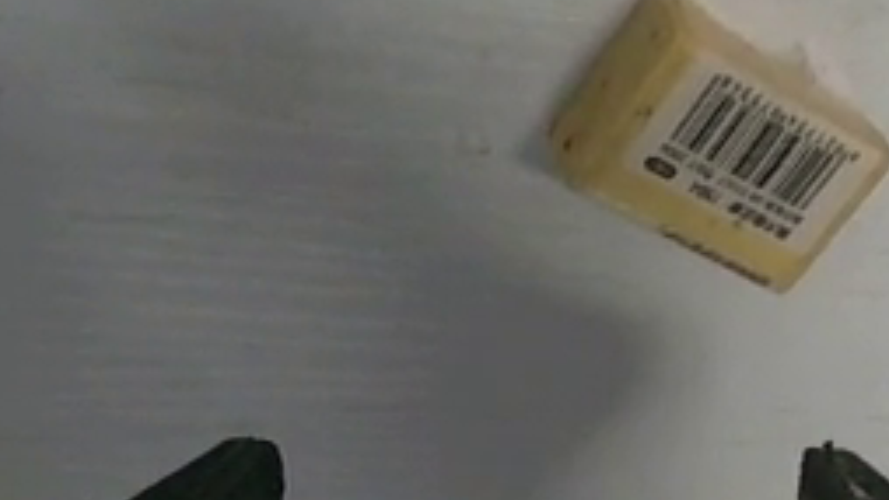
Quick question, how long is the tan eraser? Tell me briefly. Maybe 1.3 in.
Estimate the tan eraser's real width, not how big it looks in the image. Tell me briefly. Best guess: 0.9 in.
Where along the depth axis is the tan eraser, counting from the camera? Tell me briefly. It's roughly 5.9 in from the lens.
